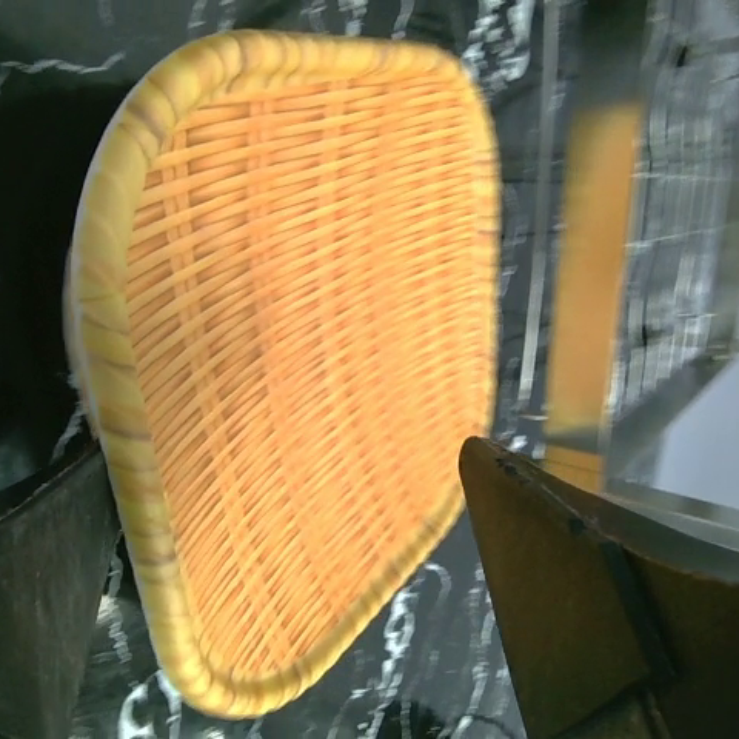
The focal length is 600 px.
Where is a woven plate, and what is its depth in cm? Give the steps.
Position in the image: (282, 285)
Endpoints: (271, 708), (289, 35)
Apparent span = √((289 − 271)² + (708 − 35)²) = 673 px
Real span ≈ 19.7 cm
Depth = focal length × real span ÷ apparent span = 600 × 19.7 ÷ 673 = 17.6 cm
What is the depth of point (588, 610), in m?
0.09
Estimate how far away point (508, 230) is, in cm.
34.9
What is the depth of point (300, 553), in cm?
21.5
